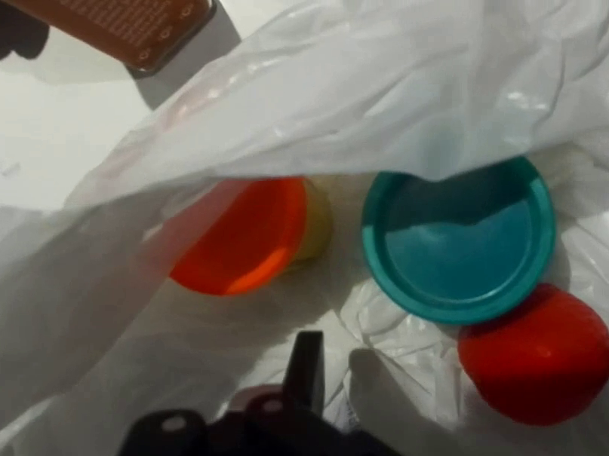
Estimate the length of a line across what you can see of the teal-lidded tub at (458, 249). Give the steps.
Physical size ~ 5.0 cm
Edges: (365, 254), (555, 233)
Apparent size = sqrt((555 - 365)**2 + (254 - 233)**2) = 191 px
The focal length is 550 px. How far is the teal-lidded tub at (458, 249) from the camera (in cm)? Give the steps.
Distance from the camera = focal length * physical size / apparent size = 550 * 5.0 / 191 = 14.4 cm
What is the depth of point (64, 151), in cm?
23.7
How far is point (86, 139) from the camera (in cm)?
23.4
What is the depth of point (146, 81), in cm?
22.6
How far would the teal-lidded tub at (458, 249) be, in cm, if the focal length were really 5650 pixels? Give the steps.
Distance from the camera = focal length * physical size / apparent size = 5650 * 5.0 / 191 = 147.9 cm
